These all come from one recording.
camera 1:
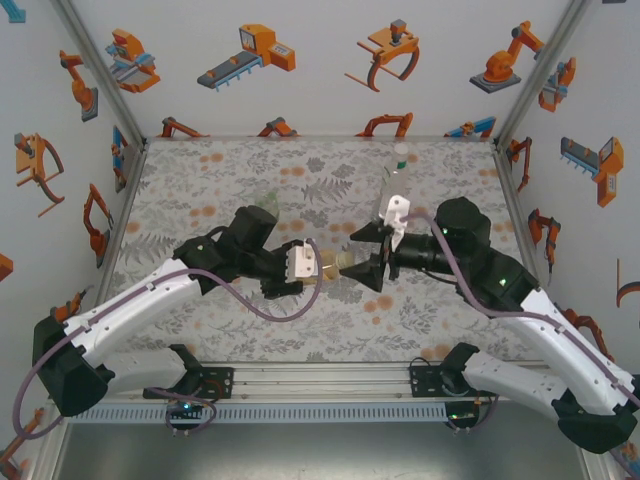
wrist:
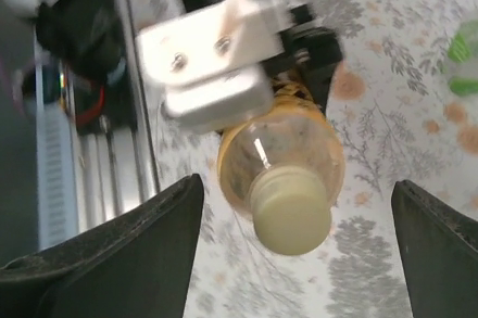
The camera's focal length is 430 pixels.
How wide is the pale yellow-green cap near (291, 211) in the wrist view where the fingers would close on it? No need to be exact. around 1 inch
